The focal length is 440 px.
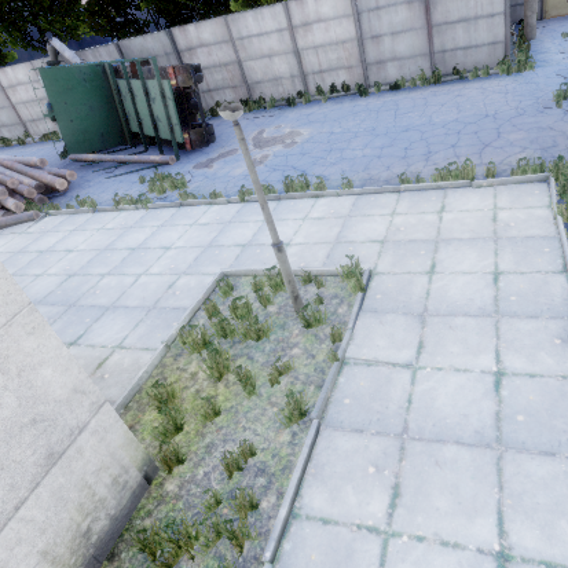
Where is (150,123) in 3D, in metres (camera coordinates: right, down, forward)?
(-4.86, -6.05, 16.75)

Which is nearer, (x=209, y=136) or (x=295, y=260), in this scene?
(x=295, y=260)

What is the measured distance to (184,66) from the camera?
1475 cm

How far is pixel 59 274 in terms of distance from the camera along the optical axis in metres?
10.8

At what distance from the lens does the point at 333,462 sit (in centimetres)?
496

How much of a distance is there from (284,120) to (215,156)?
3.41 metres

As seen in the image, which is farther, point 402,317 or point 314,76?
point 314,76

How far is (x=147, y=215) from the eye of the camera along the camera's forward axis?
488 inches

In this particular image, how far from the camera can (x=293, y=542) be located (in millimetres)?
4458

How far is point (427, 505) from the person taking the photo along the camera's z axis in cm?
429

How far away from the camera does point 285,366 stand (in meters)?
6.12

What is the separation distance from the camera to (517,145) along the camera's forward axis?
9785 millimetres

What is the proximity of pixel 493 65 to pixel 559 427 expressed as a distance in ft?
51.0

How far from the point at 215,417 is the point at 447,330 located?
330cm

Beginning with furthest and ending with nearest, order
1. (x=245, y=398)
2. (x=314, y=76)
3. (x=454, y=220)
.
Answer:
(x=314, y=76) > (x=454, y=220) > (x=245, y=398)

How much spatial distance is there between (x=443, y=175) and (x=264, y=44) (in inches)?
498

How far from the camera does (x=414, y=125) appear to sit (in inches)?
497

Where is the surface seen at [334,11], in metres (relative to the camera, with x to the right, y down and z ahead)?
(2.00, -10.66, 16.32)

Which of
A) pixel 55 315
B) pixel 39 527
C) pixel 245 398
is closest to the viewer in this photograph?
pixel 39 527

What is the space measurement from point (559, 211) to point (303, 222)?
5.05 m

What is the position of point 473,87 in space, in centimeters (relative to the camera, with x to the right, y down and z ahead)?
(663, -689, 1417)

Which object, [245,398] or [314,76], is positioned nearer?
[245,398]

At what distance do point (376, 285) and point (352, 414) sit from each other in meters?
2.47
